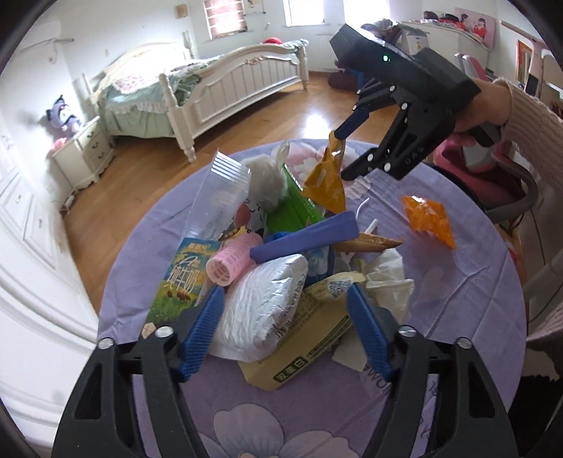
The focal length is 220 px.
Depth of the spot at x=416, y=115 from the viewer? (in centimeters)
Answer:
13.5 centimeters
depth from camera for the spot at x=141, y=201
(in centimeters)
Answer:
124.4 centimeters
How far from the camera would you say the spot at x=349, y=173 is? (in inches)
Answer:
8.6 inches
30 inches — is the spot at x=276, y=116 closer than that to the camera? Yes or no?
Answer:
no
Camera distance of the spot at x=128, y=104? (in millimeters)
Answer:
1347 millimeters
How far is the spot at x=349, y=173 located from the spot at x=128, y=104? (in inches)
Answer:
86.2 inches
